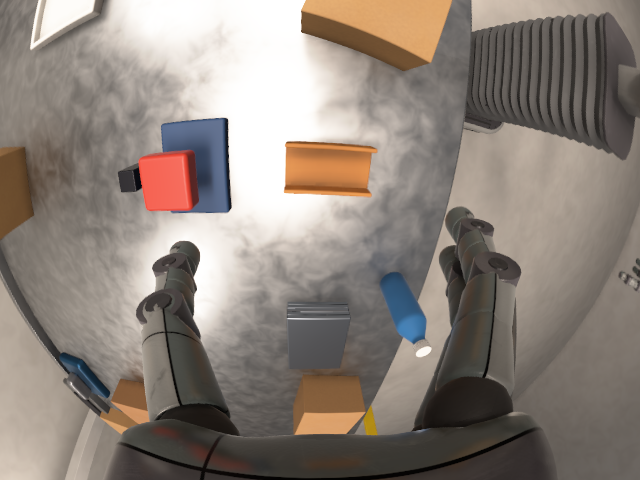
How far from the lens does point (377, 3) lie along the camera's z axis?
0.238m

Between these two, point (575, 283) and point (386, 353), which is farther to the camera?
point (575, 283)

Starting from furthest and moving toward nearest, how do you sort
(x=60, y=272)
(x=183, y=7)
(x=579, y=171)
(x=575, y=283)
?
(x=575, y=283) → (x=579, y=171) → (x=60, y=272) → (x=183, y=7)

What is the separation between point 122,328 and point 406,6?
1.097 metres

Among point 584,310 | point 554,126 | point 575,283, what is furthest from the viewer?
point 584,310

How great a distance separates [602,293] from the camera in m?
2.351

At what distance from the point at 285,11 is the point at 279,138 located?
0.245 m

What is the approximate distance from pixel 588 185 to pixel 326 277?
279.1cm

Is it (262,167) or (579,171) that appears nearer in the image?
(262,167)

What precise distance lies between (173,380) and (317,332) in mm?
573

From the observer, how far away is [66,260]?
19.97 inches

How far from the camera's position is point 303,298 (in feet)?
2.001

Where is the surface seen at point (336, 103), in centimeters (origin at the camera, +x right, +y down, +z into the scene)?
(2.9, -24.2, 40.6)

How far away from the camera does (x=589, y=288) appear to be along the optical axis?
2.229 meters

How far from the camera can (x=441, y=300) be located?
72.73 inches

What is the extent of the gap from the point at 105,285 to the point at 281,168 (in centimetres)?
63.5

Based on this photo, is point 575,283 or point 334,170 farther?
point 575,283

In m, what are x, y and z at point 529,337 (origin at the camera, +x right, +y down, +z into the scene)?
(2.862, 1.332, 2.456)

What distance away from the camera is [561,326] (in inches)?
100.52

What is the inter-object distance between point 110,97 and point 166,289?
55.4 centimetres

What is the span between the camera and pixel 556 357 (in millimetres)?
3158

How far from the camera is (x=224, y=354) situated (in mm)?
708

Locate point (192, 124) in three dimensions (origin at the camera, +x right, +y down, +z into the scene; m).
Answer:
(-0.223, -0.202, 0.374)
